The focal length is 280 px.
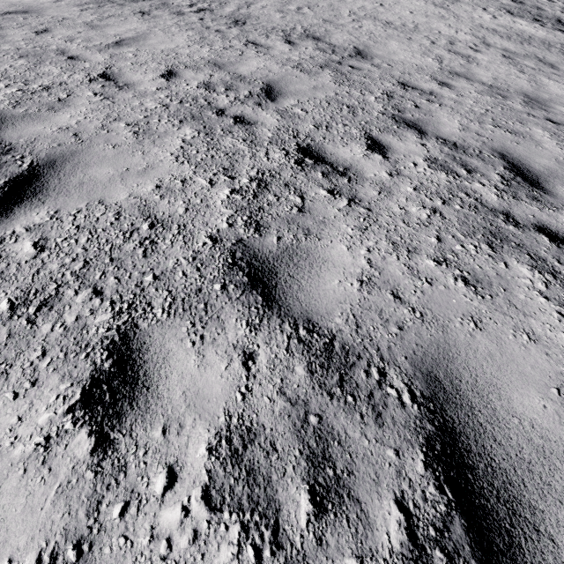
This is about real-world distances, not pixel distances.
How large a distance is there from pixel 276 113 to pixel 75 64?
4.03 meters

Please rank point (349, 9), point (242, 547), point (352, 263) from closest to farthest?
point (242, 547) < point (352, 263) < point (349, 9)

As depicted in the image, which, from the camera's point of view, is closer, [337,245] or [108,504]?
[108,504]

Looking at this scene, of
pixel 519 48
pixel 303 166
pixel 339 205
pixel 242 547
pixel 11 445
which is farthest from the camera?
pixel 519 48

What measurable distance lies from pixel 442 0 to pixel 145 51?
1423cm

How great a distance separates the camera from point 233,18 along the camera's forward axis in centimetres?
897

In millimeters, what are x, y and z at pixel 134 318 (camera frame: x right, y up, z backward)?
(-984, -244, -1880)

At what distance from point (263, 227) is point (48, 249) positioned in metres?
1.72

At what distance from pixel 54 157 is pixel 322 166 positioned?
119 inches

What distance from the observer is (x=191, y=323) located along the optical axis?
189 centimetres

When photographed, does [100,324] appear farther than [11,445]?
Yes

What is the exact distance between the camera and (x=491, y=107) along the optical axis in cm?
549

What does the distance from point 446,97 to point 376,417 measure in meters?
6.70

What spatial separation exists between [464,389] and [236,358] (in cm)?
142

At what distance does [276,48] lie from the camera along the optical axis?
7.04 metres

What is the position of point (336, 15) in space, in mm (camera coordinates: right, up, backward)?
(1934, 9512, -10062)

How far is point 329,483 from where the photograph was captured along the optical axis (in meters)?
1.37

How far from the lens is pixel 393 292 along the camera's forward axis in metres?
2.22

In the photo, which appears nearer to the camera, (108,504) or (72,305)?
(108,504)

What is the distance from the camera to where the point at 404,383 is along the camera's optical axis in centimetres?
173

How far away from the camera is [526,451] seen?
154cm

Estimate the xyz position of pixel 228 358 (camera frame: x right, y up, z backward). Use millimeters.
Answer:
(-332, -474, -1754)

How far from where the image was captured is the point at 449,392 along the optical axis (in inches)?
67.7
